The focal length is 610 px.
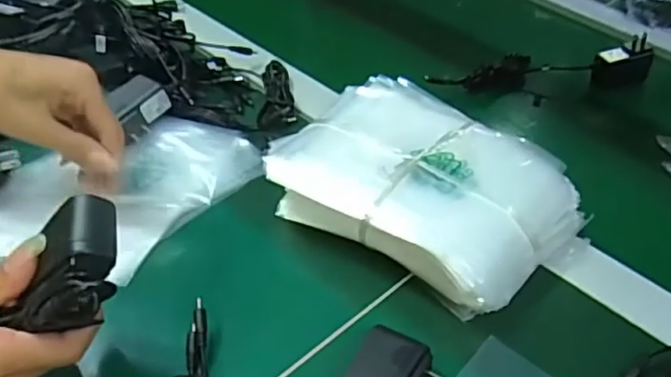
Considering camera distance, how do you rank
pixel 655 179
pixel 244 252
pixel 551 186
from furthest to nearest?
1. pixel 655 179
2. pixel 244 252
3. pixel 551 186

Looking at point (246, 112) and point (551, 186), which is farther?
point (246, 112)

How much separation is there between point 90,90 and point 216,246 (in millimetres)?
151

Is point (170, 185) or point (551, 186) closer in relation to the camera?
point (551, 186)

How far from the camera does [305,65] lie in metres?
1.242

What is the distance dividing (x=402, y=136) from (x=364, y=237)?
98mm

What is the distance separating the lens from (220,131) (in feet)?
2.022

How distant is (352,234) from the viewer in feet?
1.557

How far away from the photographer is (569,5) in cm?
88.1

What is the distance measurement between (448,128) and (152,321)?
0.276 meters

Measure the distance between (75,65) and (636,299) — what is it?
1.561 ft

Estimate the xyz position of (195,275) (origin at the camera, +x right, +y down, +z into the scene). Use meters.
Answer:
(-0.109, 0.069, 0.492)

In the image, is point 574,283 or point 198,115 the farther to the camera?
point 198,115

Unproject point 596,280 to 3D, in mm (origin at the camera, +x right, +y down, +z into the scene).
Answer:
(214, 75, 479)

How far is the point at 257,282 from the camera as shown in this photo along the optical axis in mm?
497

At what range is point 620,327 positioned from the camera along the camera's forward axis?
45.3 cm

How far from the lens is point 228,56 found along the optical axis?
2.312ft

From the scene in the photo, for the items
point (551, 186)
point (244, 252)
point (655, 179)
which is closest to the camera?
point (551, 186)

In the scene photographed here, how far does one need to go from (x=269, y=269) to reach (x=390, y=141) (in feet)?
0.476

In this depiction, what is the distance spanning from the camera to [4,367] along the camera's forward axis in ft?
1.122

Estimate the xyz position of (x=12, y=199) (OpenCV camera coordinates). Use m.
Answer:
(-0.270, 0.011, 0.546)

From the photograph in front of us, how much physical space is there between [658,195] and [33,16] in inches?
26.05

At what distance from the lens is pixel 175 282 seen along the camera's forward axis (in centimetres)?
48.4
